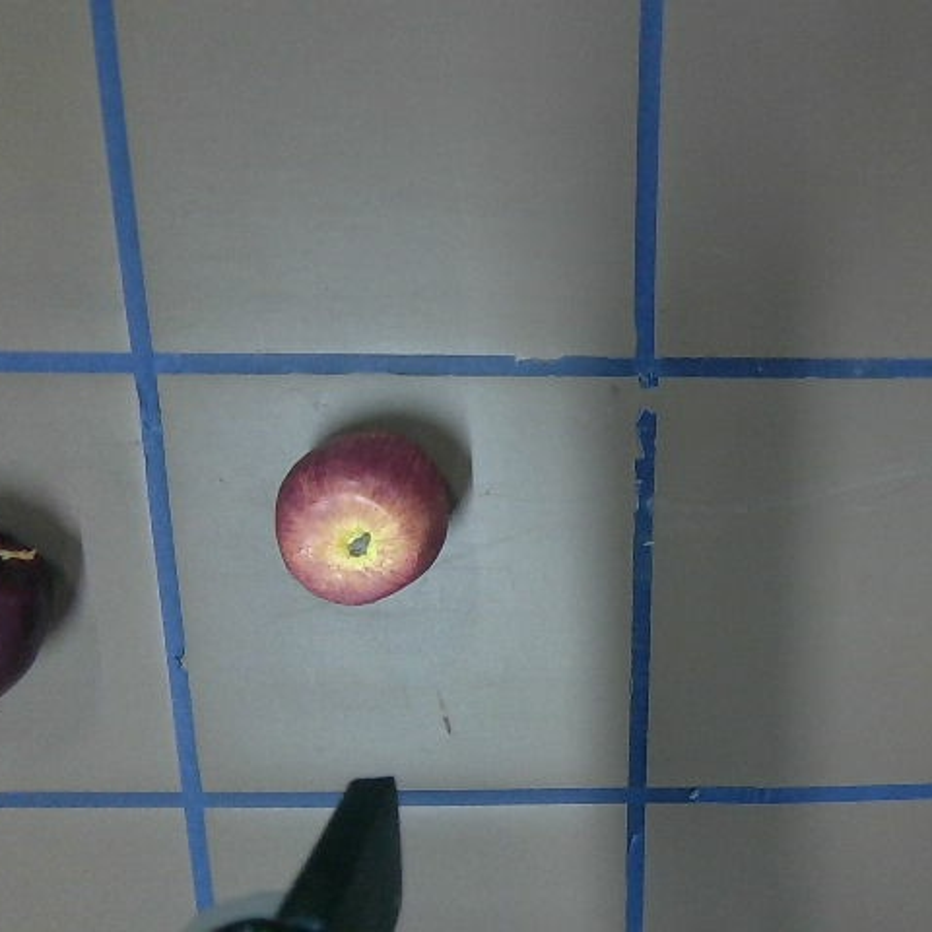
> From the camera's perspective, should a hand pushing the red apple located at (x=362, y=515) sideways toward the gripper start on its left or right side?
left
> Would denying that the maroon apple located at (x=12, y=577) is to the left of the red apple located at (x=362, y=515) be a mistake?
yes
